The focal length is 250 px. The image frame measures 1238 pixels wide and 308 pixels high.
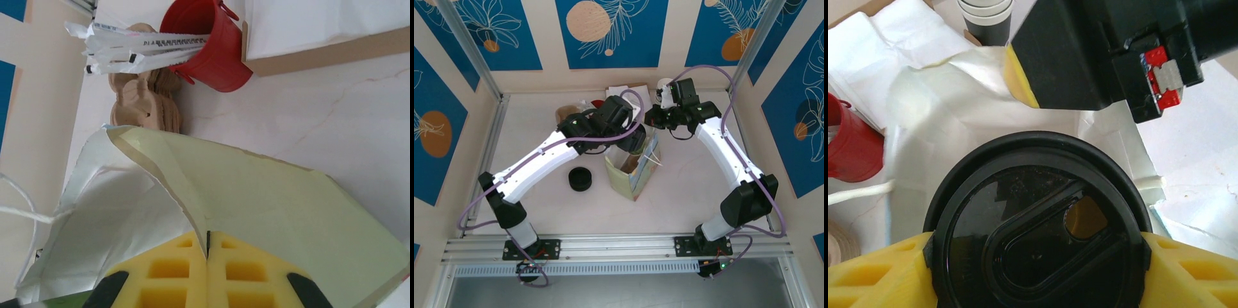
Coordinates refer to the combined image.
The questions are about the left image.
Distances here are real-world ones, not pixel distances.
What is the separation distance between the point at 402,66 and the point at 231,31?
194 millimetres

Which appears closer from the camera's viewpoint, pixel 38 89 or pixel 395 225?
pixel 395 225

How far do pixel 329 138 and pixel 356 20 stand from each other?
128 mm

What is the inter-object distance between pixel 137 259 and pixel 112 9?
0.717 meters

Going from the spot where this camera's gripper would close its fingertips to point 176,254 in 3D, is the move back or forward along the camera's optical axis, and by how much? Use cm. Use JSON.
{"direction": "back", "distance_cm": 2.1}

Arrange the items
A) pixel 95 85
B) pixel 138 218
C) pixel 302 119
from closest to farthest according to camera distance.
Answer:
1. pixel 138 218
2. pixel 302 119
3. pixel 95 85

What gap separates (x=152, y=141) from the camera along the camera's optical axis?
0.359ft

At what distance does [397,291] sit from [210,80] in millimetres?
322

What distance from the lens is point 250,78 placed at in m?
0.378

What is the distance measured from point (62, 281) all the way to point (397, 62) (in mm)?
365

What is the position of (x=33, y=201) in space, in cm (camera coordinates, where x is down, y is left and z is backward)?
(13.1, 47.2, -69.1)

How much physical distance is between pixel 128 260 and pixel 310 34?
1.002ft

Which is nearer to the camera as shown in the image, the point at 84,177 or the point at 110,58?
the point at 84,177

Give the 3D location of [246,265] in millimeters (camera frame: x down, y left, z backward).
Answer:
(31, -12, -71)

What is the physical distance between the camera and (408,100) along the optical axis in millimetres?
264

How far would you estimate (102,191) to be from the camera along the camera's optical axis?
5.45 inches

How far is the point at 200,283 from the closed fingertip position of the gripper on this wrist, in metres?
0.035

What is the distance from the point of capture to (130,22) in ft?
1.892

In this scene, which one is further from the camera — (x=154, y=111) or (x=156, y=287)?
(x=154, y=111)

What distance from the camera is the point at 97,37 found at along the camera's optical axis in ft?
0.848

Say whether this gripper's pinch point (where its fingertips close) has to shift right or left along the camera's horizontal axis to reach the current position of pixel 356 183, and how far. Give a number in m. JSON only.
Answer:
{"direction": "right", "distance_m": 0.172}

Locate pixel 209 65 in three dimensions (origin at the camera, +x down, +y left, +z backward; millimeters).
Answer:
(-111, -8, -317)

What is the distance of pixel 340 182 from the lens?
0.961ft

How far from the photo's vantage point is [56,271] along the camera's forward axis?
0.141 metres

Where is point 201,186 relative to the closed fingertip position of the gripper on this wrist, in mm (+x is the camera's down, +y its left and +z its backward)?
(-19, 2, -21)

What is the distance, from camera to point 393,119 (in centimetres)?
27.0

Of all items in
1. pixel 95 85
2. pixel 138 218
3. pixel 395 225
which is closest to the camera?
pixel 138 218
